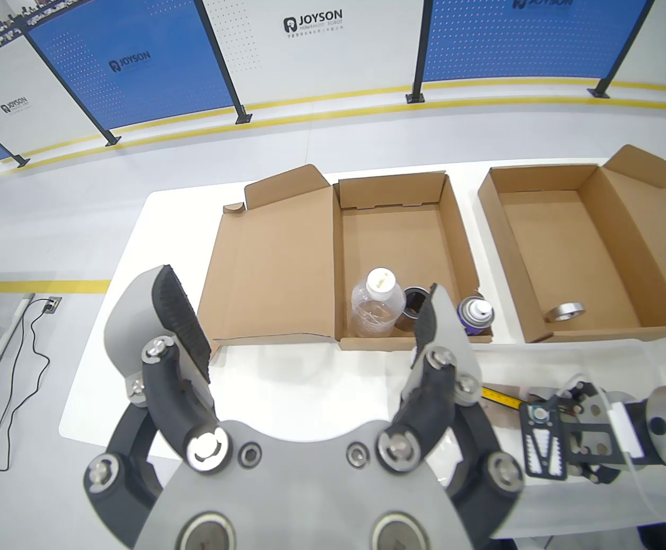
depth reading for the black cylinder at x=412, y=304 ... 39.1cm
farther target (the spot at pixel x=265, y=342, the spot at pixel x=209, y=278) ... the spot at pixel x=209, y=278
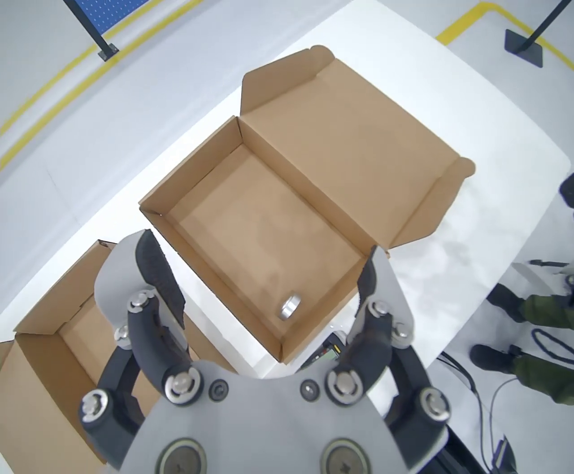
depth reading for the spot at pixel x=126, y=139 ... 134.4cm
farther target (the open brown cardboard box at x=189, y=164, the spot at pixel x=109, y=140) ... the spot at pixel x=109, y=140
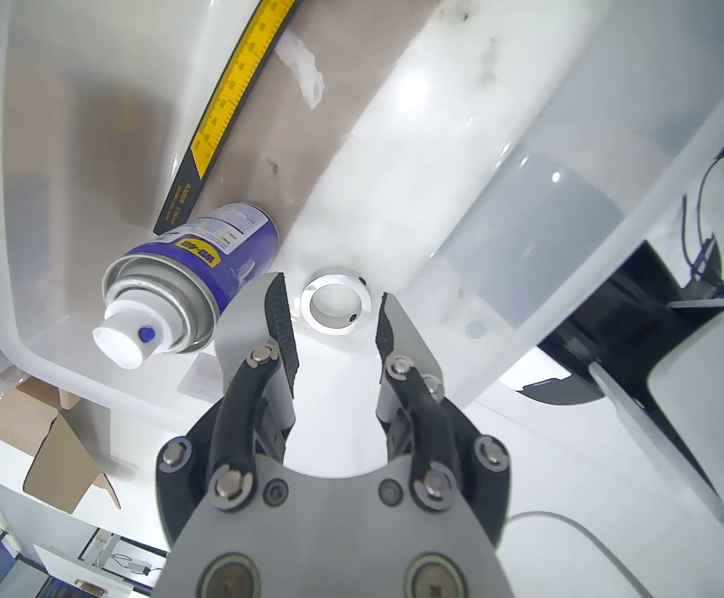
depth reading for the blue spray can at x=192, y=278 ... 9.4cm
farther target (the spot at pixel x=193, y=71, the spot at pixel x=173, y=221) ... the spot at pixel x=173, y=221
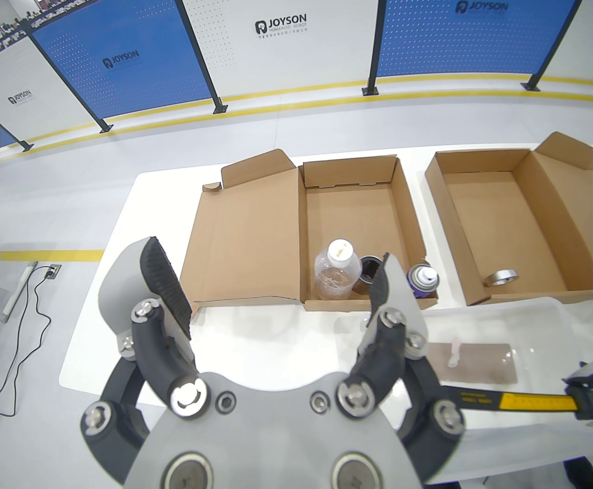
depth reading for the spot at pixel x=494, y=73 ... 179.2cm
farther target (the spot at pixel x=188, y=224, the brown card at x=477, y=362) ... the spot at pixel x=188, y=224
